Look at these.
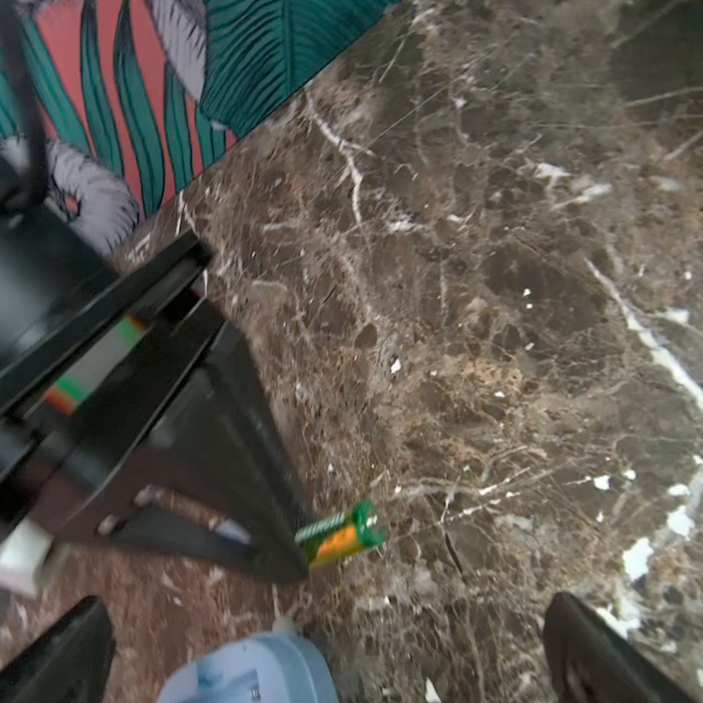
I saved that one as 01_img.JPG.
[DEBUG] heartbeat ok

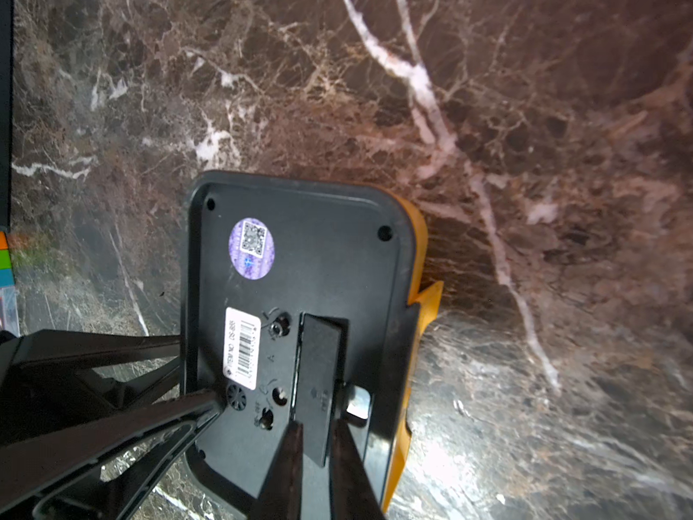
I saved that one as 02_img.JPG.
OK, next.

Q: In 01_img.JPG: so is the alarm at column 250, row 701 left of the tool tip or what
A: Yes
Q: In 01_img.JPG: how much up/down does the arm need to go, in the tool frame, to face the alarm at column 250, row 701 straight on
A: Down 5.0 inches
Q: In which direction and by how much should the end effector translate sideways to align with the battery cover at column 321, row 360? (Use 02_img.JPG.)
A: Right 0.1 inches
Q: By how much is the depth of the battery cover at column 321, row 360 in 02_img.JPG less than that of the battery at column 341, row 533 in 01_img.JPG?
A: 1.4 inches
